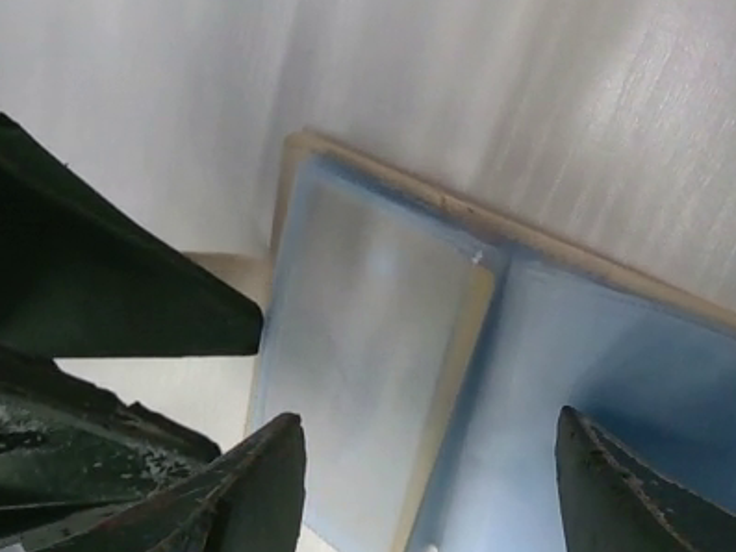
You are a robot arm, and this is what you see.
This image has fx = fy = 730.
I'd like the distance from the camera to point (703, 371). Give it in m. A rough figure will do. 0.13
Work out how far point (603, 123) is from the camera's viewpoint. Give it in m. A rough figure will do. 0.14
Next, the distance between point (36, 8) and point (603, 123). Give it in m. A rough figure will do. 0.27
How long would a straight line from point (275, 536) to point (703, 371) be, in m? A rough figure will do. 0.08
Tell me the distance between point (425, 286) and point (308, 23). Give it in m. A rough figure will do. 0.08
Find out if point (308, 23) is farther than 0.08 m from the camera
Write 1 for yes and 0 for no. 1
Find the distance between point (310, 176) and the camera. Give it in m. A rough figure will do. 0.19
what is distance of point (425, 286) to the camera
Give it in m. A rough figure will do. 0.17
